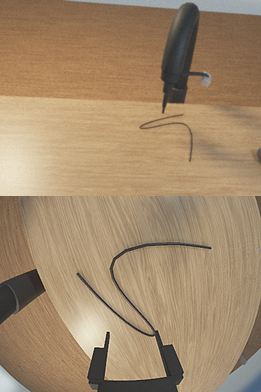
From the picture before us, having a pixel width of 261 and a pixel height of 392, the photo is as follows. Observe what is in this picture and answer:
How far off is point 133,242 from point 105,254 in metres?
0.053

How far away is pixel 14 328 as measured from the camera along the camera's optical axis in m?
1.129

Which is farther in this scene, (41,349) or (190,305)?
(41,349)

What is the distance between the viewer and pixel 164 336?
284 millimetres

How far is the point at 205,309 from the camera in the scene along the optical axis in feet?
0.875

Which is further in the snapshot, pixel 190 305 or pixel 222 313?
pixel 222 313

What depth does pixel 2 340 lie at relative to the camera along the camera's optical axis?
123.1cm

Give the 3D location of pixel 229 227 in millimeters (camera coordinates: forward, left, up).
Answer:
(191, -244, 154)

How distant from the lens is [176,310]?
25.6 centimetres

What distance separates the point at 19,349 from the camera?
1.299 m

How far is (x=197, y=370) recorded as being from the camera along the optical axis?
1.289 ft

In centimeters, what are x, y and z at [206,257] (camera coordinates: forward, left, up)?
(21.6, -16.5, 7.5)

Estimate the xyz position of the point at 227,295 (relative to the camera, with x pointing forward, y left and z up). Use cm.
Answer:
(26.1, -26.8, -0.9)

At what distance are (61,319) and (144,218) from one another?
126.9cm

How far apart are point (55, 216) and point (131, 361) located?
394mm

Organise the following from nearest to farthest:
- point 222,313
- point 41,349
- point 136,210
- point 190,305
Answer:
point 136,210 < point 190,305 < point 222,313 < point 41,349

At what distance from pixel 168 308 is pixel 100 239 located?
0.192 meters

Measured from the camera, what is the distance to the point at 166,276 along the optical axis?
22.5 centimetres

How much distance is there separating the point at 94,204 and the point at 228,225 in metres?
0.300

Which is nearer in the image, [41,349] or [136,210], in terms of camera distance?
[136,210]

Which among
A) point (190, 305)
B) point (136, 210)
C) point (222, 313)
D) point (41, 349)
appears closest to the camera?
point (136, 210)

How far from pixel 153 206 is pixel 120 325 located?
24.7cm

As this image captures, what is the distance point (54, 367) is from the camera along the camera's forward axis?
145.3 cm
